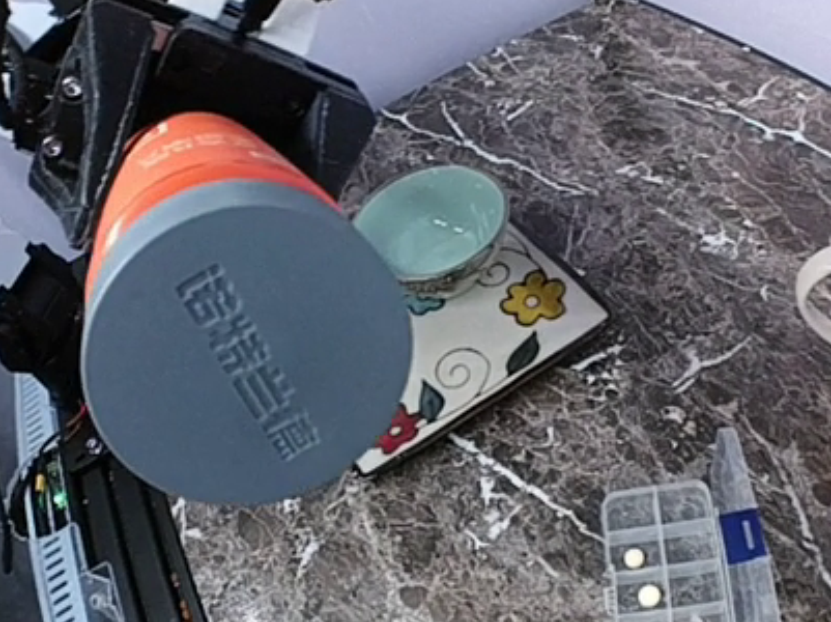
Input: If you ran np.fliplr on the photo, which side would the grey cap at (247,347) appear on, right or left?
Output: Right.
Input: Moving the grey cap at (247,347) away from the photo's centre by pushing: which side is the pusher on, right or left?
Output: Right.
